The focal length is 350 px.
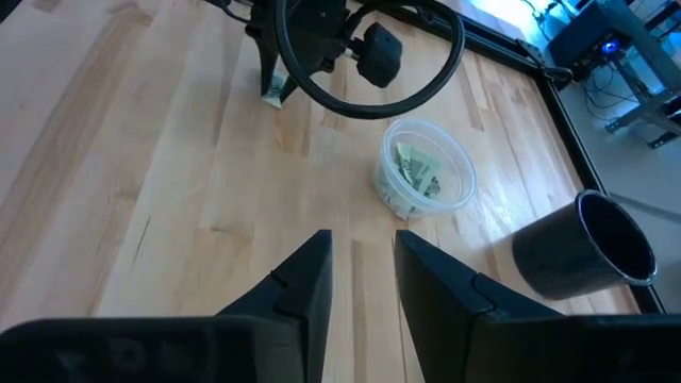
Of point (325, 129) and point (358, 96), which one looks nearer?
point (325, 129)

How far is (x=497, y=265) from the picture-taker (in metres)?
0.37

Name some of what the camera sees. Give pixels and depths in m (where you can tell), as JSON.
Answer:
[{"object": "black round cup", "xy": [585, 250], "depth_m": 0.319}, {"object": "small round clear plastic cup", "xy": [428, 168]}]

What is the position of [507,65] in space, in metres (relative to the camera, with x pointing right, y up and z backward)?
(0.316, 0.235, -0.647)

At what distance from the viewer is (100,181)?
9.99 inches

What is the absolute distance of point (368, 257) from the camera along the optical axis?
314 millimetres

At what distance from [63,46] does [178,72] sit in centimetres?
9.1

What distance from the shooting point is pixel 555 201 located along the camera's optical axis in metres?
0.48

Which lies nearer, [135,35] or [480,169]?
[135,35]

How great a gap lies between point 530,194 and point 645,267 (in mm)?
154

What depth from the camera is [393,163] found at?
31.7 centimetres

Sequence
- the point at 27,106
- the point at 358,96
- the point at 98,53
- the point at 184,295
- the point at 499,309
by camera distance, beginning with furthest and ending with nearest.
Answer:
the point at 358,96 → the point at 98,53 → the point at 27,106 → the point at 184,295 → the point at 499,309

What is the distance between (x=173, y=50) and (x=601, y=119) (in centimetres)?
355.0

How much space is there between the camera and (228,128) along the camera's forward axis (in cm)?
32.3

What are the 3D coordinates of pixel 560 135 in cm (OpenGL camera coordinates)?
(38.1, 9.4, -59.2)

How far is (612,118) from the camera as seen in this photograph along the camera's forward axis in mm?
2971

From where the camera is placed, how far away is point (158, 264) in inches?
9.50

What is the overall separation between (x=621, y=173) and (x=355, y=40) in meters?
3.09
